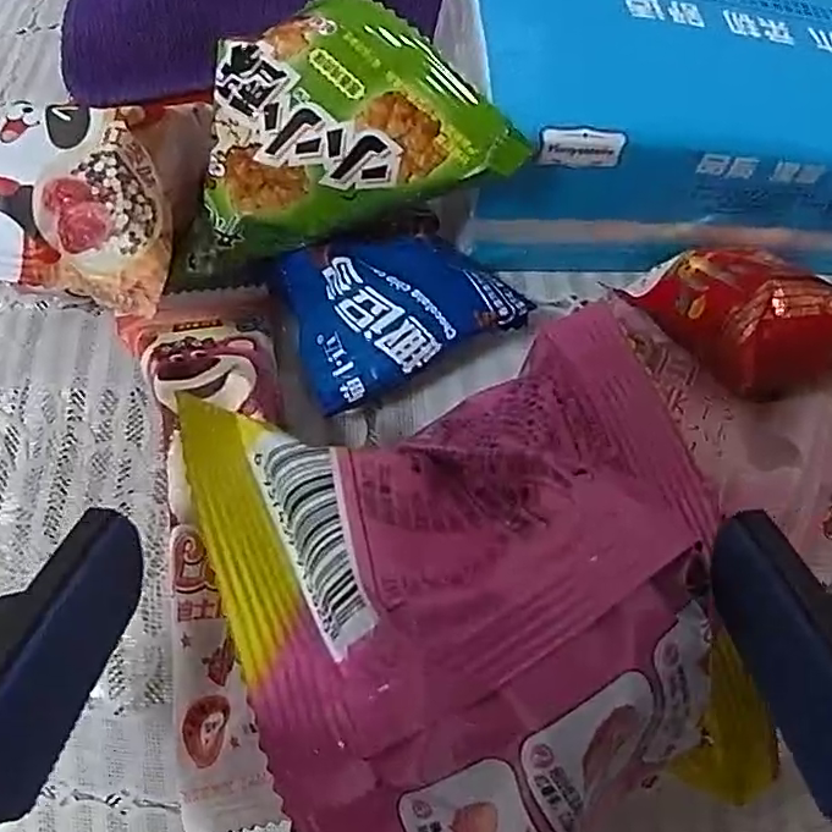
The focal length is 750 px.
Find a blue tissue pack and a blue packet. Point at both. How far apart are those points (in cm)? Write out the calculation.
Blue tissue pack: at (696, 110), depth ≈ 15.6 cm
Blue packet: at (375, 323), depth ≈ 16.2 cm
Gap across the image ≈ 8.6 cm
Depth gap = 16.2 - 15.6 = 0.6 cm
Distance = √(gap across the image² + depth gap²) = √(8.6² + 0.6²) = 8.6 cm
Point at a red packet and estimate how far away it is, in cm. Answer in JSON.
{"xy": [758, 319], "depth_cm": 15.8}
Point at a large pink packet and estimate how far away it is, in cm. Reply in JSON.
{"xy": [489, 588], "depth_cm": 9.0}
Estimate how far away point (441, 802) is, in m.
0.082
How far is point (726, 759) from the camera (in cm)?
10.3
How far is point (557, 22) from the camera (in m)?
0.164
